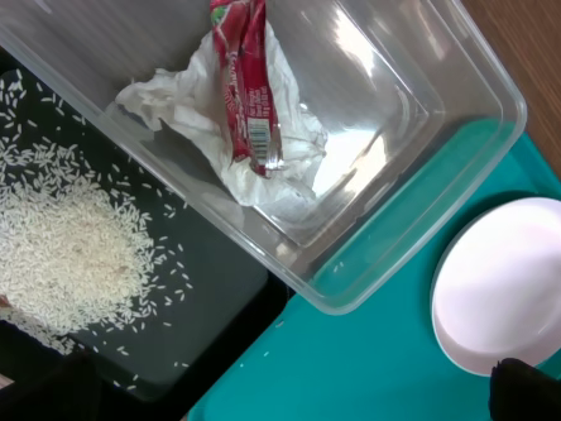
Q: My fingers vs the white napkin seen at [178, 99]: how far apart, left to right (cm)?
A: Close to 8 centimeters left.
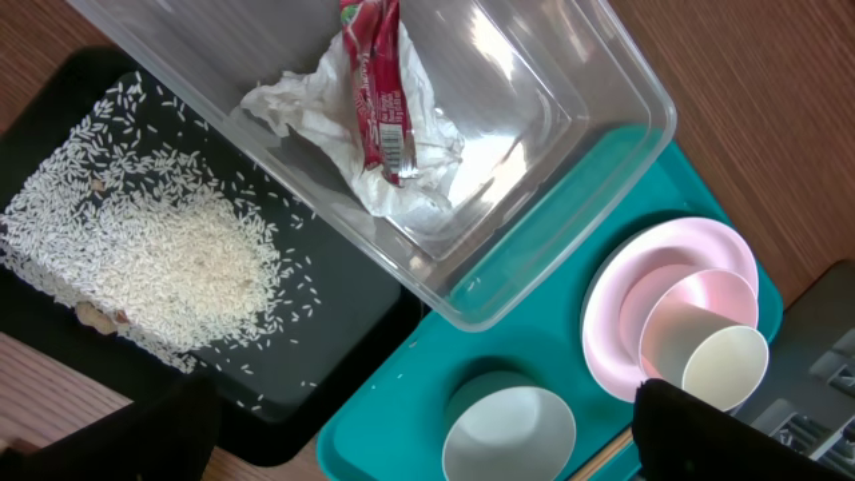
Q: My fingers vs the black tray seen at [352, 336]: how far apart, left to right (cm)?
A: Close to 6 centimeters left.
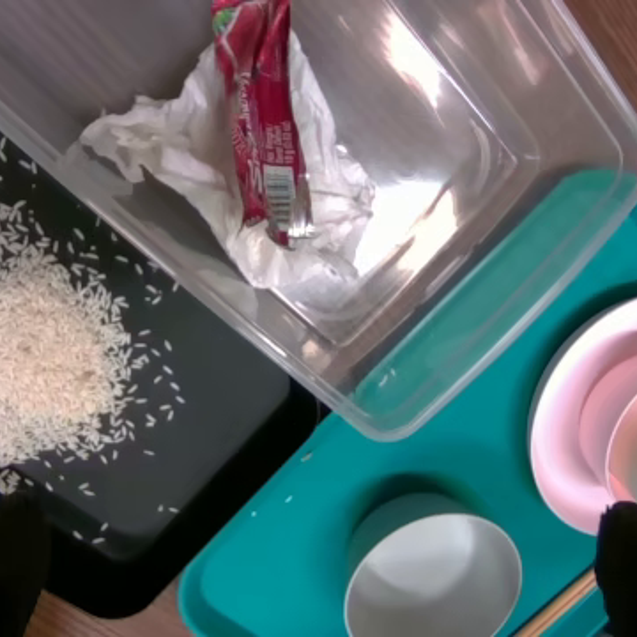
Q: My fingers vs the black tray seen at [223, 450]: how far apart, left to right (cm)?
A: Close to 6 centimeters left.
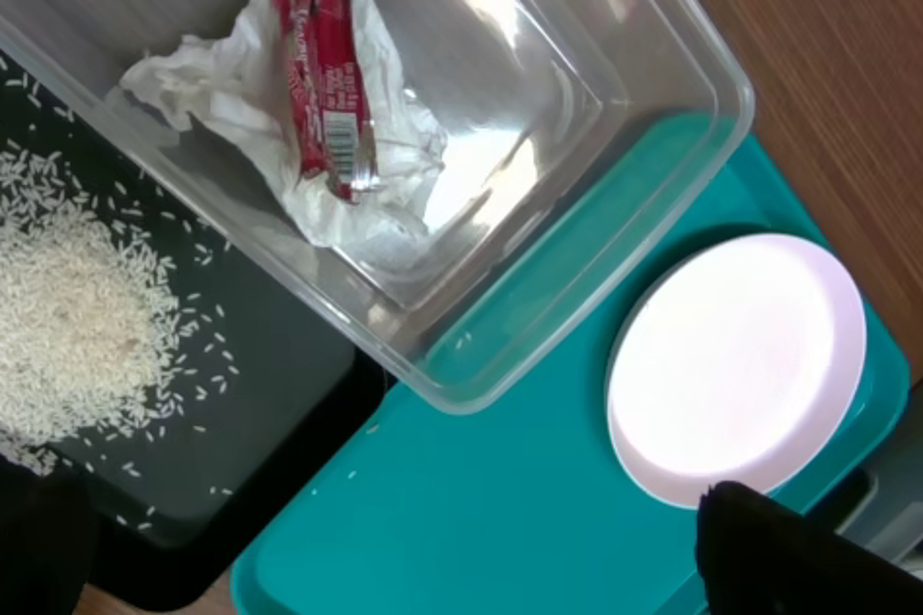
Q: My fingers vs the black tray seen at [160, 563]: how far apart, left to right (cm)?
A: Close to 14 centimeters left.
